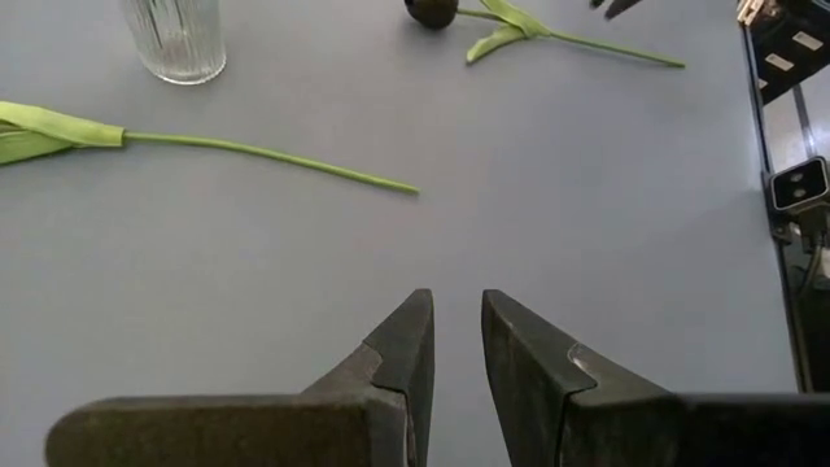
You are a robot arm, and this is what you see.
(1) For the fingers to point straight at the broad green leaf at (509, 33), how much horizontal and vertical travel is needed?
Solution: 0.074 meters right, then 0.103 meters up
(2) How far should I advance the hand so its fingertips are level with the broad green leaf at (509, 33)?
Solution: about 0.342 meters
(3) How much distance separates the camera from the green stem at (344, 173)?
Solution: about 0.283 meters
